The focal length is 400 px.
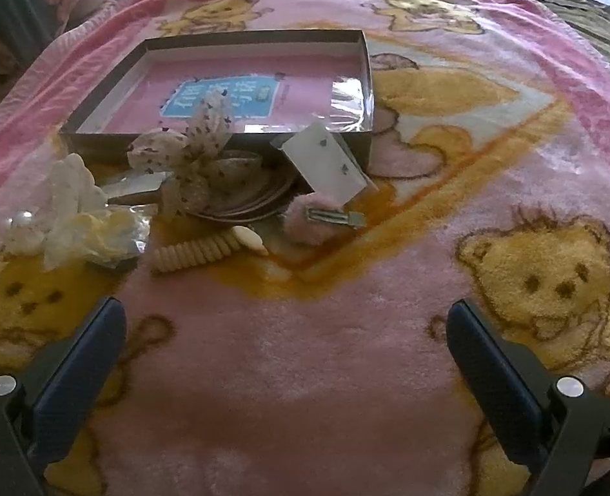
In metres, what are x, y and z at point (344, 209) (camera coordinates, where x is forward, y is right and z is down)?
(0.297, 0.030, -0.028)

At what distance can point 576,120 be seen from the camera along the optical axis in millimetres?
368

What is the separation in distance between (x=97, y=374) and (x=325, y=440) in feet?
0.47

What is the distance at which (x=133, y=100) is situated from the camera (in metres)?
0.42

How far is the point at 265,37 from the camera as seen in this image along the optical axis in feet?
1.49

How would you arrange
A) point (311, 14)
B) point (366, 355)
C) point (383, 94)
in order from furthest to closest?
point (311, 14)
point (383, 94)
point (366, 355)

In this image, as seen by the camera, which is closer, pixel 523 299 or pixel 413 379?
pixel 413 379

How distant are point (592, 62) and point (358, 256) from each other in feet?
1.81

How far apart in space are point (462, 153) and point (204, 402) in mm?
296

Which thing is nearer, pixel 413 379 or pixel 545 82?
pixel 413 379

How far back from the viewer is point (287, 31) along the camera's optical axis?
44.7cm

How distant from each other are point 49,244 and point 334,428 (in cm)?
22.0

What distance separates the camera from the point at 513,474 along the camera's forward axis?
0.568 feet

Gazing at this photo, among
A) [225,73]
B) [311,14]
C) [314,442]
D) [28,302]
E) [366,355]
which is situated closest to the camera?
[314,442]

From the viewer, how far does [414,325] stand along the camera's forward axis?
0.755 ft

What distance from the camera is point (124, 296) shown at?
0.24 meters

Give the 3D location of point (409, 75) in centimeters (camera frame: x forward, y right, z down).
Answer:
(43.2, 12.9, -20.4)

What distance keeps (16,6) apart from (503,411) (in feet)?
2.41

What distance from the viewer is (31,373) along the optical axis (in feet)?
0.24

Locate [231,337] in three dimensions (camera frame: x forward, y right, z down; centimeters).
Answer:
(22.9, -4.3, 5.4)

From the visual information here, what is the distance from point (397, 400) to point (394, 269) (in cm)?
8.8

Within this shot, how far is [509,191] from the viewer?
0.30 metres

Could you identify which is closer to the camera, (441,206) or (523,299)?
(523,299)
